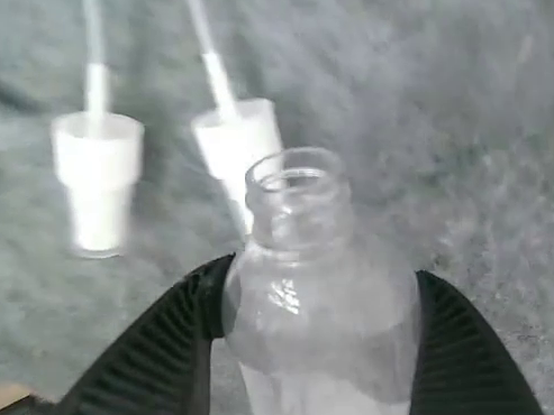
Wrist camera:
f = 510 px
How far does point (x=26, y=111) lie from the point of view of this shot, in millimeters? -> about 166 mm
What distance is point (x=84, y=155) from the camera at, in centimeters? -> about 14.9 cm
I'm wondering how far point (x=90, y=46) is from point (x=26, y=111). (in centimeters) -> about 3.1 cm
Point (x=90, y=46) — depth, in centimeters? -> about 15.7 cm
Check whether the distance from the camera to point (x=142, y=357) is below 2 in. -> no
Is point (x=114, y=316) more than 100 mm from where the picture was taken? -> yes
